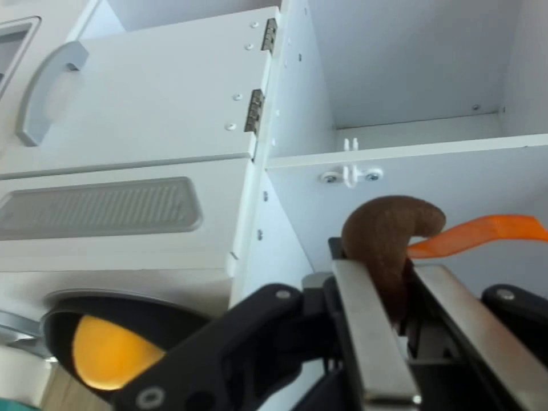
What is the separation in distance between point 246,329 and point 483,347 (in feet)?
0.173

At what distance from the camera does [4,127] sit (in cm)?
41.0

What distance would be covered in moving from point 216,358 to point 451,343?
59mm

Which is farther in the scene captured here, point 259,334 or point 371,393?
point 259,334

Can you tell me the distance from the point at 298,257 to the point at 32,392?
285mm

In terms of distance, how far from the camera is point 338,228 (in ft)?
1.186

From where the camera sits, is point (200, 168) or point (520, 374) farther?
point (200, 168)

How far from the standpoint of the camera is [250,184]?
0.295 metres

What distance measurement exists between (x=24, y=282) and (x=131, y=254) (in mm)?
100

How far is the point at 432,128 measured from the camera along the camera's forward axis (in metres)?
0.622

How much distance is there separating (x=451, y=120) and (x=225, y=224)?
0.478 meters

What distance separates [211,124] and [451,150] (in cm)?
17.7

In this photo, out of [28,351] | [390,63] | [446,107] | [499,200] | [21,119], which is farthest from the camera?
[446,107]

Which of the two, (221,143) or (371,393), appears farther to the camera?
(221,143)

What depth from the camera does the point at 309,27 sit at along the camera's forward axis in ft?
1.667

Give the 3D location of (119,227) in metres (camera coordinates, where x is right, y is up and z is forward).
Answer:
(-0.107, -0.015, 0.294)

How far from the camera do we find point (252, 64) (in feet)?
1.180

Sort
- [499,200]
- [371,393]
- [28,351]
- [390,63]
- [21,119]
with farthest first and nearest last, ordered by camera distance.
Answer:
[390,63] > [28,351] > [21,119] > [499,200] > [371,393]

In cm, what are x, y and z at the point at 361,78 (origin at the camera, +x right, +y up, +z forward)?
(12.3, 17.9, 58.7)

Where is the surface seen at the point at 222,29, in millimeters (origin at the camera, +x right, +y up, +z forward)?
(-49, 169, 405)

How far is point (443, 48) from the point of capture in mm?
531

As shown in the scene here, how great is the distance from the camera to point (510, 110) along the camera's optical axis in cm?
53.8

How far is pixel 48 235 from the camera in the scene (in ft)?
1.010
